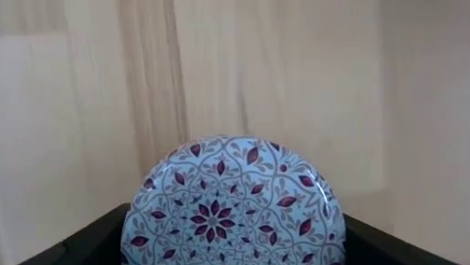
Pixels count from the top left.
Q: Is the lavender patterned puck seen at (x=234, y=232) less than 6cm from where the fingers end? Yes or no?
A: Yes
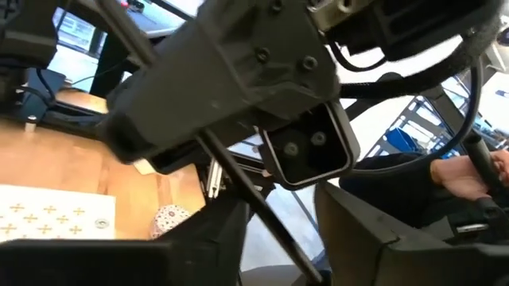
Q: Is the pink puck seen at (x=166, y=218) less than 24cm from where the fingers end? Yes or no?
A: No
